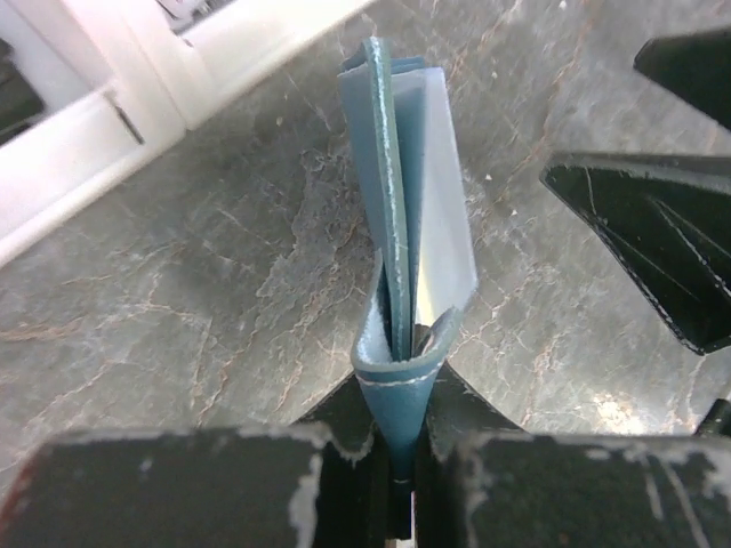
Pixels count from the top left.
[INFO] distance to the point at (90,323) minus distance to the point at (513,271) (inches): -2.5
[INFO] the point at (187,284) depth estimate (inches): 8.1
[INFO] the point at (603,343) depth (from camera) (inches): 10.9
